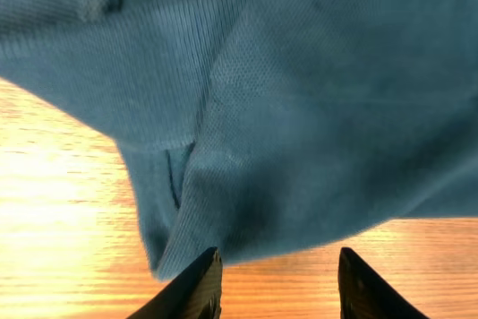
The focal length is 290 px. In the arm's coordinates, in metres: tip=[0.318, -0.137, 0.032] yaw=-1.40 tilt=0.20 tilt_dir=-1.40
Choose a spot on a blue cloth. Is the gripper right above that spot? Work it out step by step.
Blue cloth: pixel (312, 116)
Spot straight below the gripper: (262, 196)
Error right in the picture ≈ 0.021 m
Error up in the picture ≈ 0.035 m
Picture right, in the arm's axes = (cos(yaw), sin(yaw)) = (cos(-1.40), sin(-1.40)) = (0.170, -0.985)
Picture up, in the arm's axes = (-sin(yaw), cos(yaw)) = (0.985, 0.170)
Move = error right × picture right + error up × picture up = 0.021 × (0.170, -0.985) + 0.035 × (0.985, 0.170) = (0.038, -0.015) m
Goal = tip + move = (0.318, -0.137) + (0.038, -0.015) = (0.356, -0.152) m
Length of the move = √(0.038² + (-0.015)²) = 0.041 m
Lined up (within 0.02 m)? 0.041 ≥ 0.02, so no
